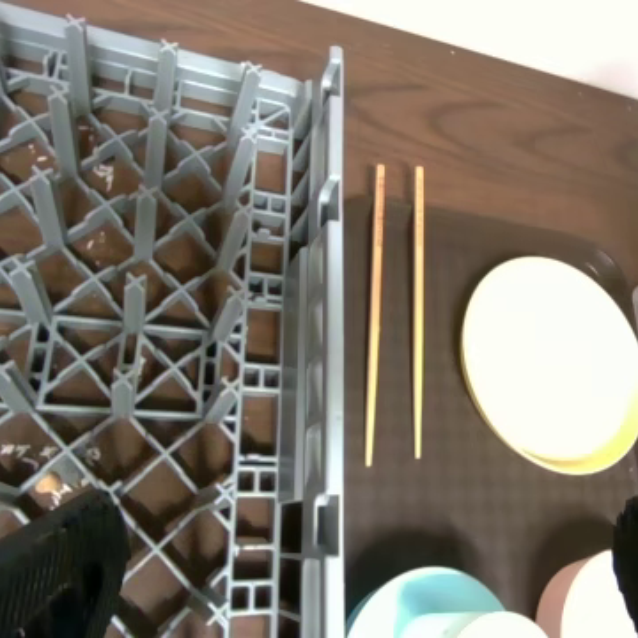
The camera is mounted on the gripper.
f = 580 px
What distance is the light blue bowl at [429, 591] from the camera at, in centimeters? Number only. 34.8
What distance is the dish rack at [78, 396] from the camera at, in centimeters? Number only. 34.3
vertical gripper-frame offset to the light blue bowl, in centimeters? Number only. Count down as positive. 22.9
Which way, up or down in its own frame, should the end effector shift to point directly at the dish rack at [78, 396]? down
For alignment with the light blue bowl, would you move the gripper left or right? right
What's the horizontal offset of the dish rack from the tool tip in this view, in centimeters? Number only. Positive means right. -17.4
